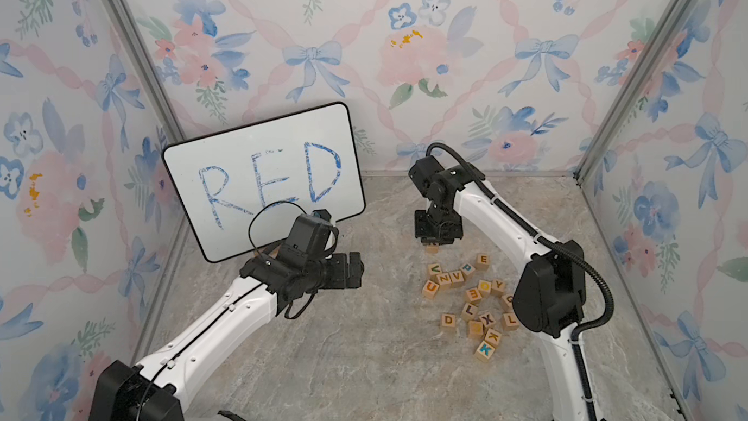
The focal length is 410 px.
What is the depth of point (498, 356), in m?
0.89
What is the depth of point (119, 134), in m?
0.91
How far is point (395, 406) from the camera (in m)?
0.82
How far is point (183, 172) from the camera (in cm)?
86.6
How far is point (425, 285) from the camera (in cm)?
96.7
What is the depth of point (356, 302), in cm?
97.0
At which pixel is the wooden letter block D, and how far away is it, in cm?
(448, 319), 91.5 cm
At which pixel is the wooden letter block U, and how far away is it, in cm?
(430, 289), 96.1 cm
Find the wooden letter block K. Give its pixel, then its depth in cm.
(485, 350), 87.2 cm
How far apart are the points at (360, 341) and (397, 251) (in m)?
0.26
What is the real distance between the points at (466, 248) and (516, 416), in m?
0.41
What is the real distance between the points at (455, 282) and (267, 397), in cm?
48.9
